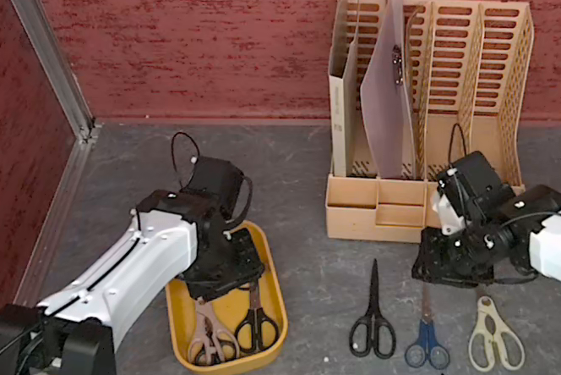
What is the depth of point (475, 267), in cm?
74.6
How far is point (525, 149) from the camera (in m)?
1.200
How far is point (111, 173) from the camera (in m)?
1.155
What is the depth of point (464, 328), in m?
0.956
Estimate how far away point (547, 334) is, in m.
0.952
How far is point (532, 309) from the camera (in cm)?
97.8
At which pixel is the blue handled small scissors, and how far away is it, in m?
(427, 346), 0.933 m
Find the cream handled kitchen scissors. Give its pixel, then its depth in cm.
(493, 339), 93.3 cm
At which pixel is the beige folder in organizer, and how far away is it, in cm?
(340, 142), 96.2 cm
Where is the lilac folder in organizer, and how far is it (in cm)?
(392, 144), 109.9 cm
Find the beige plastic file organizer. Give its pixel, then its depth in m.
(386, 144), 1.070 m
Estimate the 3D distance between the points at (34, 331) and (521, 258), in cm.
45.6
